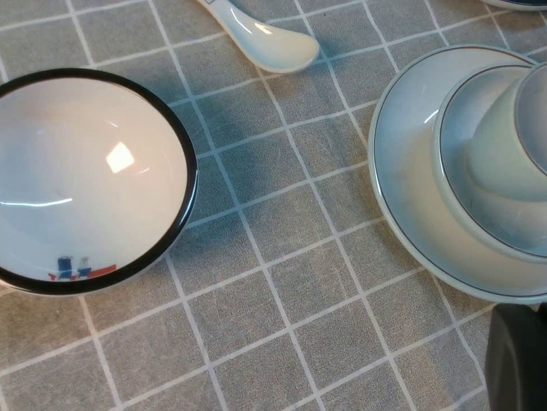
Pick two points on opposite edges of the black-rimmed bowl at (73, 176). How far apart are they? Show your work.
Physical span ≈ 11.2 cm
Opposite edges: (82, 68), (82, 293)
Span in the image = 293 - 68 = 225 px
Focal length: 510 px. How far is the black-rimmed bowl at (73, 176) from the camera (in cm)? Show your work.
Depth = focal length × physical span / span in the image = 510 × 11.2 / 225 = 25.4 cm
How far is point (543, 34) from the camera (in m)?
0.413
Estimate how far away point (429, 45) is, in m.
0.382
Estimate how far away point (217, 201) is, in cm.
30.9
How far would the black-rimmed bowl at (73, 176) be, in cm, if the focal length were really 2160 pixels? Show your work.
Depth = focal length × physical span / span in the image = 2160 × 11.2 / 225 = 107.5 cm
